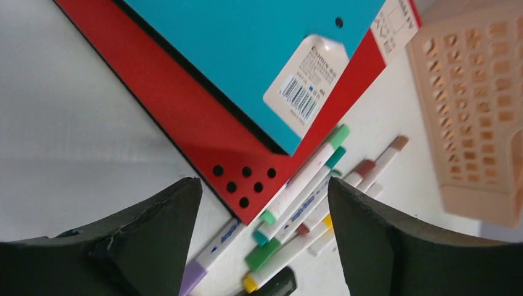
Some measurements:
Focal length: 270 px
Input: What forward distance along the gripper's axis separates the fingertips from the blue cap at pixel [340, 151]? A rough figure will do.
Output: About 8 cm.
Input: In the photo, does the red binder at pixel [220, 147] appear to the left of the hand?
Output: Yes.
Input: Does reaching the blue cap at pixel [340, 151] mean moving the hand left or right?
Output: Right.
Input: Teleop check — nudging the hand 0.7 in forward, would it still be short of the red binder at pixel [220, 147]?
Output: Yes.
